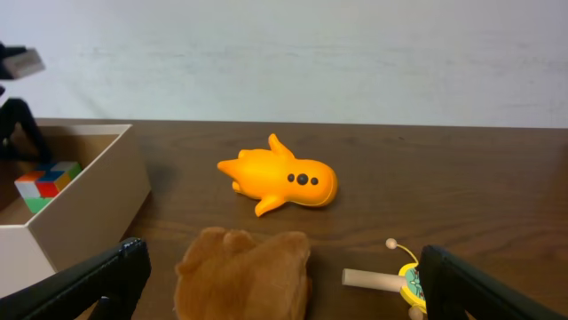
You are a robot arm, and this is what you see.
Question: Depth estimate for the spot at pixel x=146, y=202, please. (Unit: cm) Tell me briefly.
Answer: I'd estimate 38.9 centimetres.

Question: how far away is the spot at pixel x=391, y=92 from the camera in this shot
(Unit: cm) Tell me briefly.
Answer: Estimated at 58.4 centimetres.

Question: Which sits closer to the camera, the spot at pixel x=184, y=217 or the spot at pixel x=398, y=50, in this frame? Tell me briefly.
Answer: The spot at pixel x=184, y=217 is closer to the camera.

